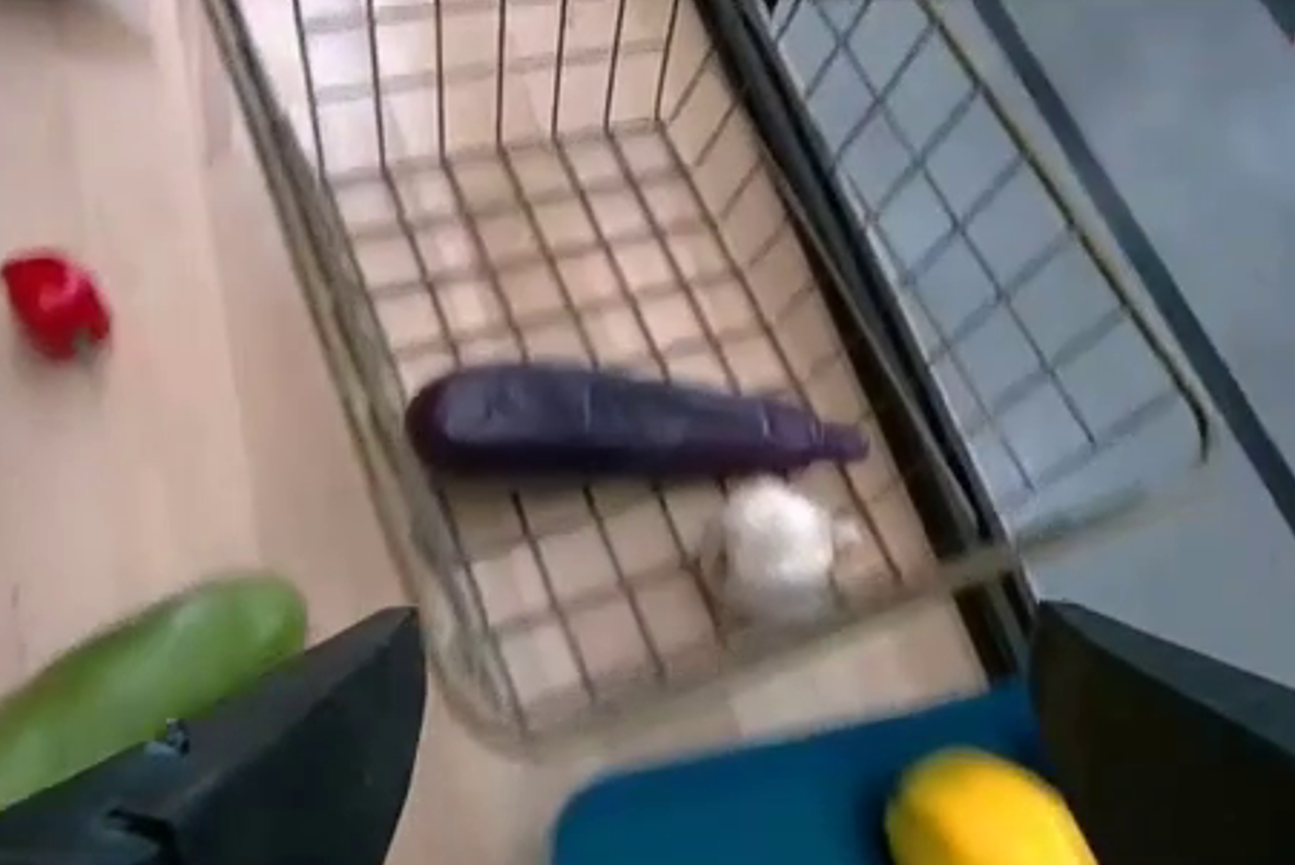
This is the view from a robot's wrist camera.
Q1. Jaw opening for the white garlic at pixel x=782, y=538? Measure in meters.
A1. Roughly 0.042 m.

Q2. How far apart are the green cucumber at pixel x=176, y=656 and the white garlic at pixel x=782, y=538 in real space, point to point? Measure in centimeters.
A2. Roughly 18.5 cm.

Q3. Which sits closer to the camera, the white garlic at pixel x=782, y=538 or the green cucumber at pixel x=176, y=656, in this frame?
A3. The green cucumber.

